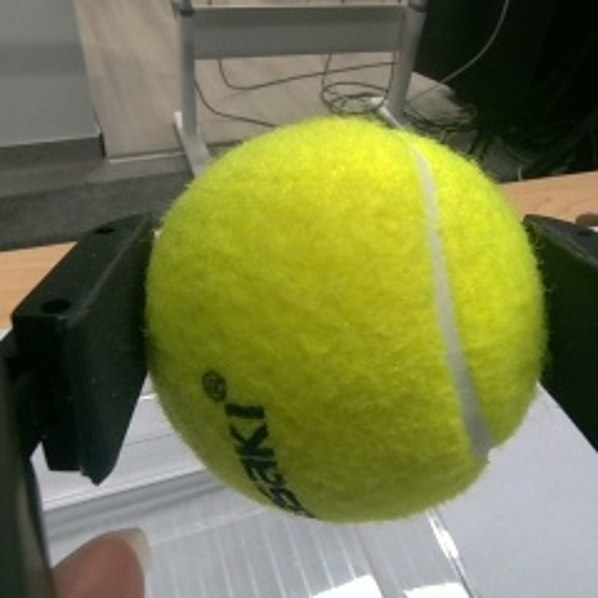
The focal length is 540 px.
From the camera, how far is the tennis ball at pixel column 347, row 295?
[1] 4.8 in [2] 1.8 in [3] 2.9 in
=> 3
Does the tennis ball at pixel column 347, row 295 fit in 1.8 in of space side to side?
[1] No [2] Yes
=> 1
